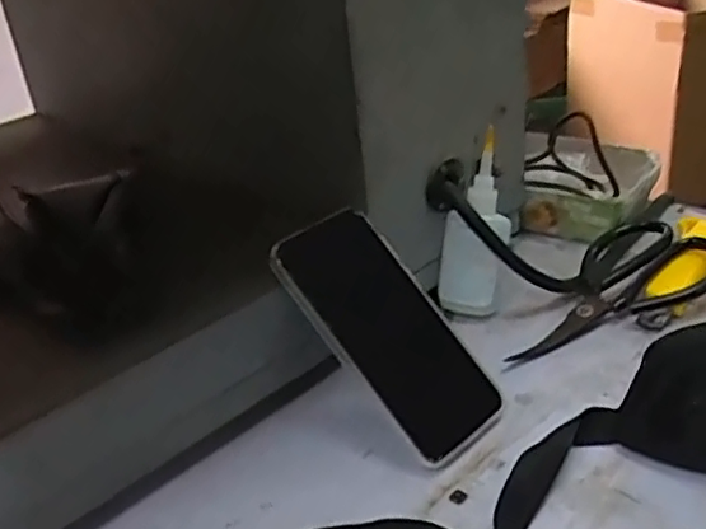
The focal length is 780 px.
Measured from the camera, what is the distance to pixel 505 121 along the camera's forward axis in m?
0.651

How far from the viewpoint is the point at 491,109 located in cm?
64.2

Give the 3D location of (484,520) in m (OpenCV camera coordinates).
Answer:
(0.071, 0.139, 0.421)

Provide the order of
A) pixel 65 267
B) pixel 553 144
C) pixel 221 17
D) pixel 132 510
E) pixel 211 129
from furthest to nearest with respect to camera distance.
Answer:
pixel 553 144 > pixel 211 129 > pixel 221 17 > pixel 65 267 > pixel 132 510

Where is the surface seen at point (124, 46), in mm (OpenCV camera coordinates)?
(-201, -192, 699)

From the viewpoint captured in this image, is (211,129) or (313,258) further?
(211,129)

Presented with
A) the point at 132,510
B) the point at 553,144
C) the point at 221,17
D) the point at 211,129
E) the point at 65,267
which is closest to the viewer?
the point at 132,510

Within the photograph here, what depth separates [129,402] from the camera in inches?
17.49

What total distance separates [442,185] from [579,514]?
25.7cm

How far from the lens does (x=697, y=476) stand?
431 mm

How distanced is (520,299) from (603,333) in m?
0.074

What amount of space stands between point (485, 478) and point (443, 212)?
0.223 m

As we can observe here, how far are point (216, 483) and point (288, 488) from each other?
0.043 metres

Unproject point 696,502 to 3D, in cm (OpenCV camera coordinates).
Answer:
(18.5, 12.8, 41.5)

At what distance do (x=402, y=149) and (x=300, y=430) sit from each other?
201 mm

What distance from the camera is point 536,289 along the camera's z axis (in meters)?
0.613

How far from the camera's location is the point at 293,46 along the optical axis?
1.720 ft

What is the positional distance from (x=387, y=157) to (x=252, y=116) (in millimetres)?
150

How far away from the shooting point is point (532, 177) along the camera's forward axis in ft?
2.364

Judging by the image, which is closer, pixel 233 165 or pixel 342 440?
pixel 342 440

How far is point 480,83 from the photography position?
620 mm

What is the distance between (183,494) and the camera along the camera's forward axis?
18.12 inches

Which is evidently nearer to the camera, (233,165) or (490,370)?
(490,370)
